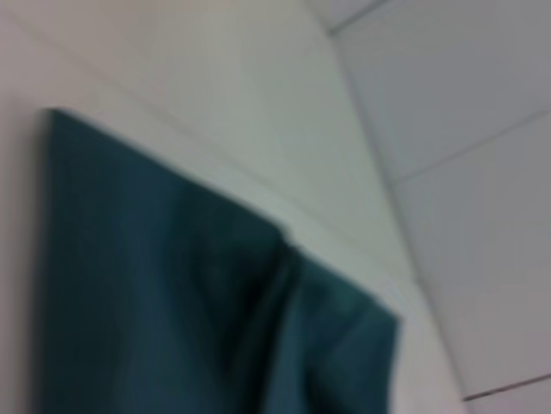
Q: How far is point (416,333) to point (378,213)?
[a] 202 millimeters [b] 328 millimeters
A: [a] 202 millimeters
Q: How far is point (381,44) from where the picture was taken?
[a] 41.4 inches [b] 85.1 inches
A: [a] 41.4 inches
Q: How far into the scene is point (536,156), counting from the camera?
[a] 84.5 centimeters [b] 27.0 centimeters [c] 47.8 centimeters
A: [a] 84.5 centimeters
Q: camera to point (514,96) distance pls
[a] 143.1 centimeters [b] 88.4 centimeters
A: [b] 88.4 centimeters
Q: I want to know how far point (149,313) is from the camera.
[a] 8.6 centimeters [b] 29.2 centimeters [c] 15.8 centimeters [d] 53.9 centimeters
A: [b] 29.2 centimeters
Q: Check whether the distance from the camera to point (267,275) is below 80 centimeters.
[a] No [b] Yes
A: [b] Yes
